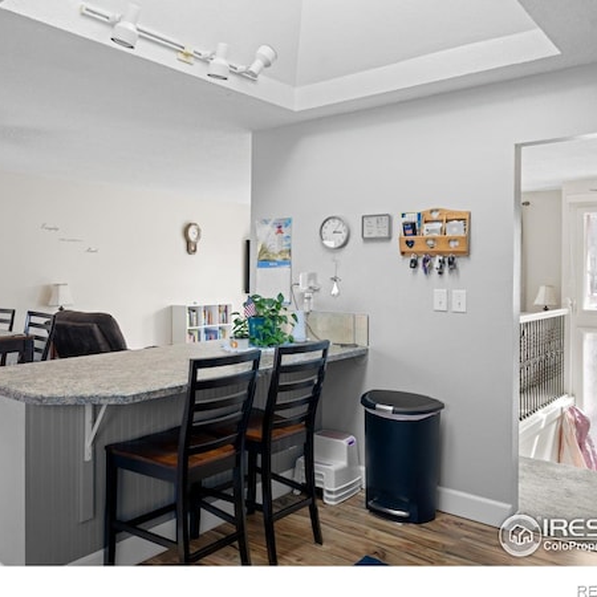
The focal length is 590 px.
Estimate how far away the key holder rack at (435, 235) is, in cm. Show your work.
Opposite edges: (400, 233), (470, 233)
Actual span ≈ 37.0 cm
Span in the image = 470 - 400 = 70 px
Distance from the camera = focal length · actual span / span in the image = 590 · 37.0 / 70 = 311.9 cm
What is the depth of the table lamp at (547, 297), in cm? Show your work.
Opposite edges: (544, 284), (544, 310)
Actual span ≈ 28.9 cm
Span in the image = 310 - 284 = 26 px
Distance from the camera = focal length · actual span / span in the image = 590 · 28.9 / 26 = 655.8 cm
